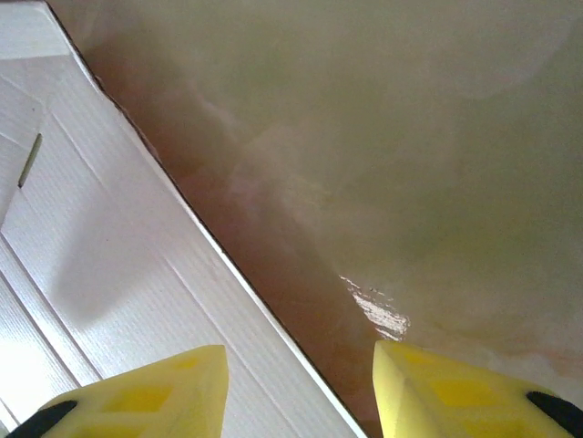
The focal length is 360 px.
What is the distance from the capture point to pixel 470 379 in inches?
2.75

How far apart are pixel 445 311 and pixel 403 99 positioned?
0.06m

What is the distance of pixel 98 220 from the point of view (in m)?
0.15

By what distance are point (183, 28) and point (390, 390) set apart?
0.11m

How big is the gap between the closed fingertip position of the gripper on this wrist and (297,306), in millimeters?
28

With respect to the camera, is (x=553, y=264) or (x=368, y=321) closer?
(x=553, y=264)

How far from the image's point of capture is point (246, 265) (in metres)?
0.12

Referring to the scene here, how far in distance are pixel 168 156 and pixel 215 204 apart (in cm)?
2.4

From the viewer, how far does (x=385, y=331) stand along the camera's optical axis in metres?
0.11

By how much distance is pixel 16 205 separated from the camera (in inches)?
7.14

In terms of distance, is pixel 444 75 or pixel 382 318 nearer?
pixel 444 75

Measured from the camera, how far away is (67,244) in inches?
6.75

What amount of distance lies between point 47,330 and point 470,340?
22.8cm

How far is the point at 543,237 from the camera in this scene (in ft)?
0.27

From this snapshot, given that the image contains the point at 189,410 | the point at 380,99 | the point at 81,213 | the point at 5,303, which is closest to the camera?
the point at 189,410

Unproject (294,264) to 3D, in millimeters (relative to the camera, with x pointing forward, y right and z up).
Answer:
(115, 0, -14)

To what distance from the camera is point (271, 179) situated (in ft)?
0.36

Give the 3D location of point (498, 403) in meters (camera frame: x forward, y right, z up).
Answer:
(0.061, 0.036, -0.032)

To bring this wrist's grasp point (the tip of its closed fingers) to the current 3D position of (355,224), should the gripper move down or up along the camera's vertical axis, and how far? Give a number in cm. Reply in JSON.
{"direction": "up", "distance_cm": 3.5}

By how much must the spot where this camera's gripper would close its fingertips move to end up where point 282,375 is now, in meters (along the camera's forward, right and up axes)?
(0.041, -0.006, -0.023)

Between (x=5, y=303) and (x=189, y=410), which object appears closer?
(x=189, y=410)

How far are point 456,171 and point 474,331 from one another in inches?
1.76

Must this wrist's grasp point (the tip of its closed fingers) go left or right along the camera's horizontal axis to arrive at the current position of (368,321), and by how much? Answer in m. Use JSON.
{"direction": "right", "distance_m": 0.021}

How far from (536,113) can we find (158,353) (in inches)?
6.72

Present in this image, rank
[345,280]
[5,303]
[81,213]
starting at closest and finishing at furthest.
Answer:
[345,280] → [81,213] → [5,303]

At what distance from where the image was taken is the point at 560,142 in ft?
0.24

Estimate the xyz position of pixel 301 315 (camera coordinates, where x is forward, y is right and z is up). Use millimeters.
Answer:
(121, 3, -32)
